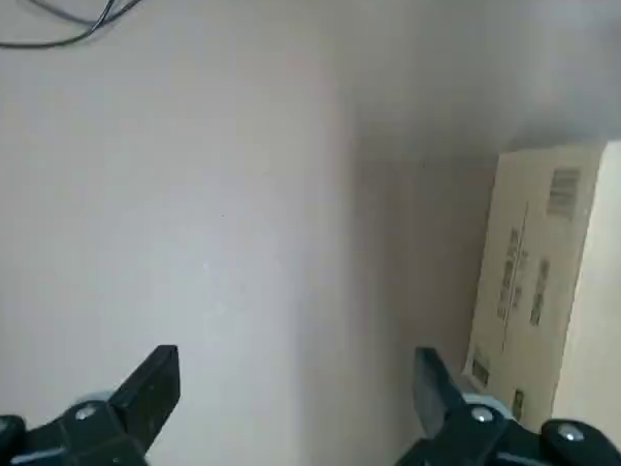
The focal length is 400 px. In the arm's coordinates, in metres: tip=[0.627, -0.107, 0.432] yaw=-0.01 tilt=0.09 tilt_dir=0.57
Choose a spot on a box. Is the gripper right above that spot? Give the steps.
Box: pixel (558, 349)
Spot straight below the gripper: (296, 236)
Offset right in the image: about 0.270 m
Offset up in the image: about -0.101 m
Image right, in the arm's axes = (cos(yaw), sin(yaw)) = (cos(-0.01), sin(-0.01)) = (1.000, -0.010)
Image up, in the arm's axes = (-sin(yaw), cos(yaw)) = (0.010, 1.000)
Move = offset right * image right + offset up * image up = 0.270 * (1.000, -0.010) + (-0.101) * (0.010, 1.000) = (0.269, -0.104) m
Goal = tip + move = (0.627, -0.107) + (0.269, -0.104) = (0.896, -0.211) m
Distance to move = sqrt(0.269^2 + (-0.104)^2) = 0.288 m
Lined up (within 0.02 m)? 0.288 >= 0.02, so no
